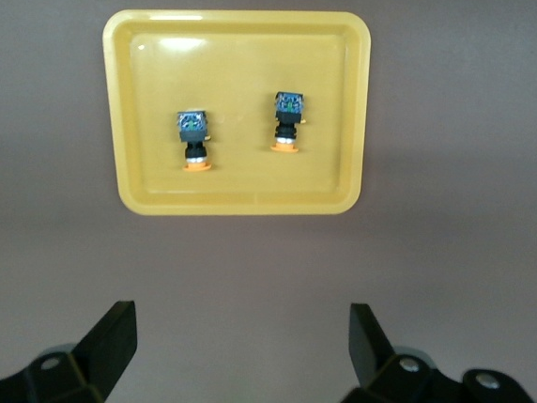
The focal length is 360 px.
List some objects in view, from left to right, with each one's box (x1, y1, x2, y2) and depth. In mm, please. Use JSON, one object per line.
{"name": "yellow tray", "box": [103, 10, 371, 215], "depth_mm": 486}
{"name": "small blue black figurine", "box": [177, 110, 211, 172], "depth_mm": 476}
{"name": "small blue black figurine", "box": [271, 92, 304, 152], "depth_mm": 474}

